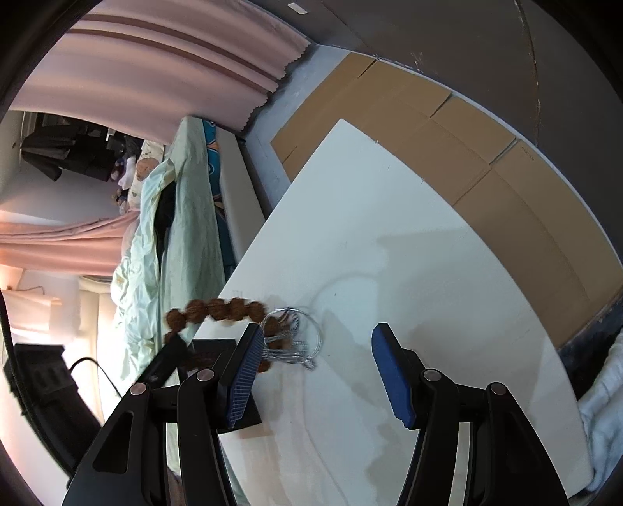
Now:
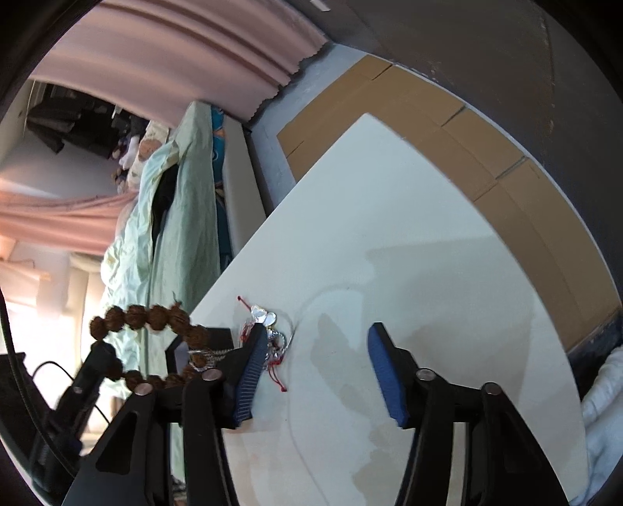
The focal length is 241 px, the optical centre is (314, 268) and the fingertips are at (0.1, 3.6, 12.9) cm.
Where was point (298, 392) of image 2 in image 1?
[311, 389]
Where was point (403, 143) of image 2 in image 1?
[380, 143]
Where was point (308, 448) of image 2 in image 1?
[324, 444]
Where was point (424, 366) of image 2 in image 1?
[430, 367]
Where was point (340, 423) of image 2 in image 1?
[352, 418]
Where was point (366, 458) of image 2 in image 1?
[378, 452]
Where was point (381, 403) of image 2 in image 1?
[387, 403]
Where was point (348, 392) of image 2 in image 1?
[358, 389]
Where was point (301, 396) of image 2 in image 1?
[314, 393]
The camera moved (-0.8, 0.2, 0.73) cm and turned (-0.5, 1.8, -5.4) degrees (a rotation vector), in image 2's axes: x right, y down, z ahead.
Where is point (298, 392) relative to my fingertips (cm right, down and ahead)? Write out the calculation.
Same point in image 1: (311, 389)
Lens distortion: too large to triangulate
Depth by eye ≈ 18.9 cm
Right of the camera ≈ -1.4 cm
Down from the camera ≈ 10.8 cm
Offset = (right, down, depth) − fingertips = (-1.4, 10.8, 18.9) − (0.1, 3.6, 12.9) = (-1.5, 7.2, 6.0) cm
Between the fingers? no
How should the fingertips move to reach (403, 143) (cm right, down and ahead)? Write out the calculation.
Same point in image 1: (380, 143)
Lens distortion: too large to triangulate
Depth by eye ≈ 15.7 cm
Right of the camera ≈ 6.8 cm
Down from the camera ≈ -9.6 cm
Offset = (right, down, depth) − fingertips = (6.8, -9.6, 15.7) − (0.1, 3.6, 12.9) = (6.7, -13.2, 2.8) cm
Between the fingers? no
